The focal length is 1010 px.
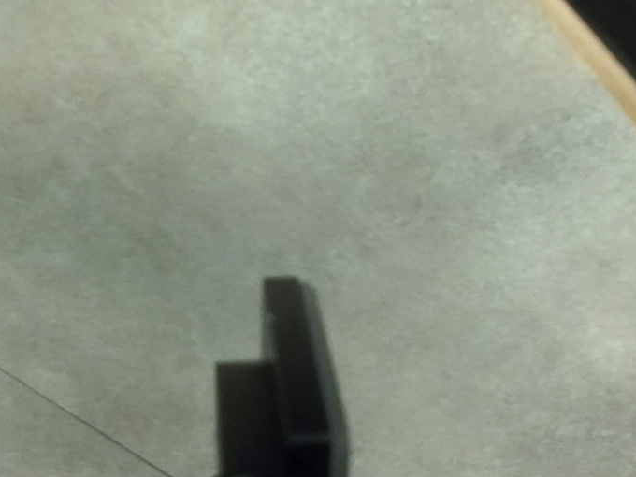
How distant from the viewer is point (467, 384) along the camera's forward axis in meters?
0.288

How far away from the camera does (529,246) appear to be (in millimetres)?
266

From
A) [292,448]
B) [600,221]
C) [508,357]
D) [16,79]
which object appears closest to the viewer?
[292,448]

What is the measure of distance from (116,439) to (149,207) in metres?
0.079

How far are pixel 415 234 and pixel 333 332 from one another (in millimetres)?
36

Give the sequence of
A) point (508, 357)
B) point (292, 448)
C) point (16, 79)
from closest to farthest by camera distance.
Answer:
point (292, 448)
point (16, 79)
point (508, 357)

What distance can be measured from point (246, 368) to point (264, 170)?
4.48 inches

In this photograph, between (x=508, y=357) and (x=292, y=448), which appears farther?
(x=508, y=357)

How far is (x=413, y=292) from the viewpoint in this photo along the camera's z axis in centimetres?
27.0

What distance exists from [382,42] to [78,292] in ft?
0.330

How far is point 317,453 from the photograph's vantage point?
0.363 ft

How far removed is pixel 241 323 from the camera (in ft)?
0.886

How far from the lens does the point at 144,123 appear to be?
0.779ft

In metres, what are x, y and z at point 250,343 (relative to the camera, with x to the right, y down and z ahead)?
(-0.019, 0.029, 0.274)

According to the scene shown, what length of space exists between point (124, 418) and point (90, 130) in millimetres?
91

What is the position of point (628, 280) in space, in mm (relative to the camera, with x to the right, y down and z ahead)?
(82, 11, 275)

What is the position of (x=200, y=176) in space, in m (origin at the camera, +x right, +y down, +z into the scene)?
(-0.029, -0.015, 0.246)

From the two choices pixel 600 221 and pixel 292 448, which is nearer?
pixel 292 448

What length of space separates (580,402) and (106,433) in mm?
137

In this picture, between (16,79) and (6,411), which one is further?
(6,411)

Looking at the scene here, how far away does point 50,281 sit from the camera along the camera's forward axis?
25.8 cm

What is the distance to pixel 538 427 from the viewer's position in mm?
299

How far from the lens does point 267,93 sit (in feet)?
0.776
